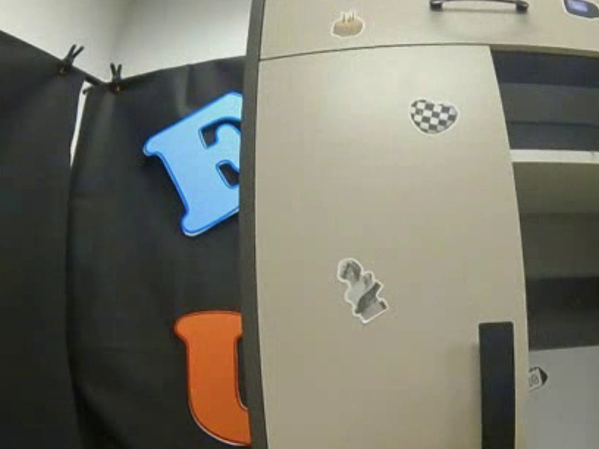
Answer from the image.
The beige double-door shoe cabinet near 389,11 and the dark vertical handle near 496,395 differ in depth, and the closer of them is the dark vertical handle.
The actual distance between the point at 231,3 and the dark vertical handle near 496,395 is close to 1.419 m.
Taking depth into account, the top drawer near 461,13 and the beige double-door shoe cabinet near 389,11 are 0.081 m apart.
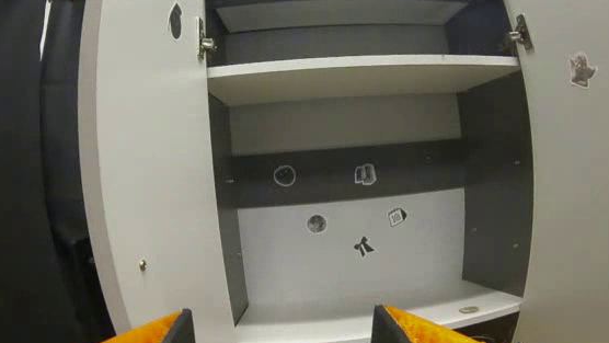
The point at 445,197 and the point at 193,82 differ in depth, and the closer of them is the point at 193,82.
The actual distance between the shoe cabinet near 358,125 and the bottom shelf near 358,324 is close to 0.428 m.
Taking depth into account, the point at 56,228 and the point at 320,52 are 0.839 m apart.
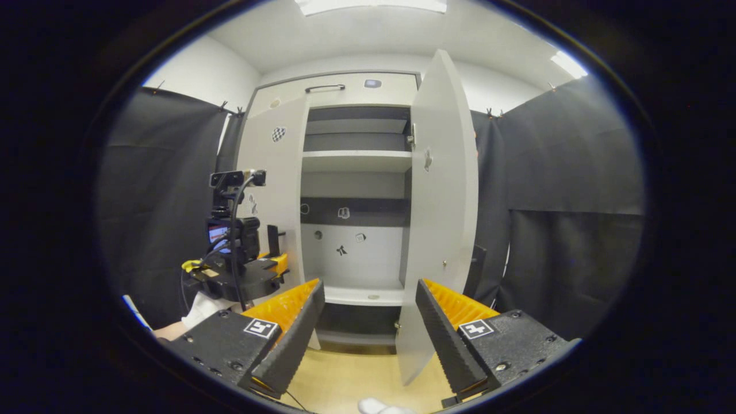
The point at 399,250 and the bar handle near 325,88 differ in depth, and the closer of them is the bar handle near 325,88.
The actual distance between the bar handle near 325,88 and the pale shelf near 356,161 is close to 0.274 m.
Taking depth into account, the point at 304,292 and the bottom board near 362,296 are 0.445 m apart.
